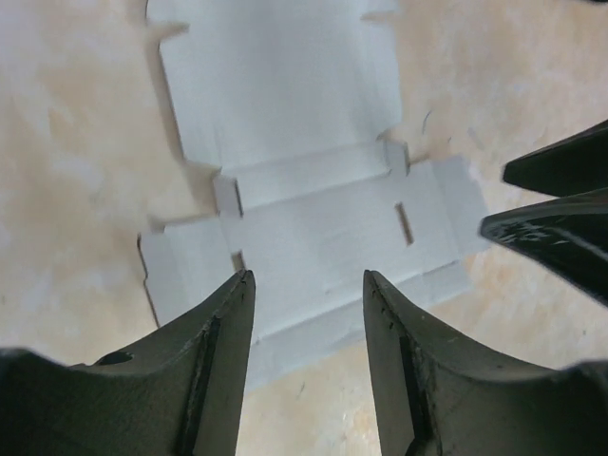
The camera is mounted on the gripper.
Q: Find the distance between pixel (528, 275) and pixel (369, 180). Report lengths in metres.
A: It's about 0.202 m.
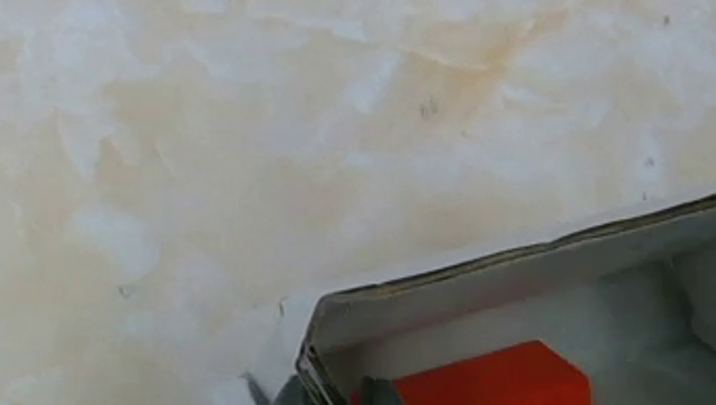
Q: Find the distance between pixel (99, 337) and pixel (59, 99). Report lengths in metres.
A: It's about 0.073 m.
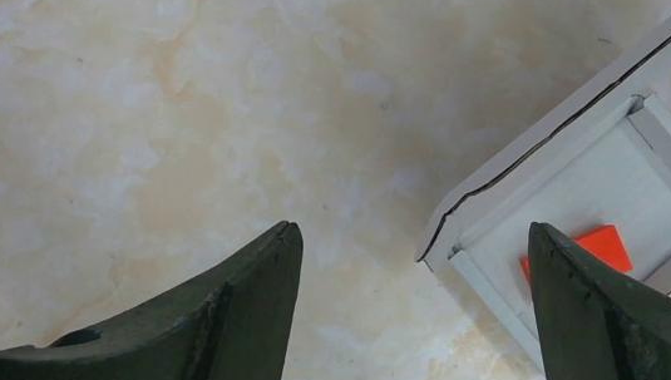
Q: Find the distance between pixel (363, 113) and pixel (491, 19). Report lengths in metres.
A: It's about 0.089 m.
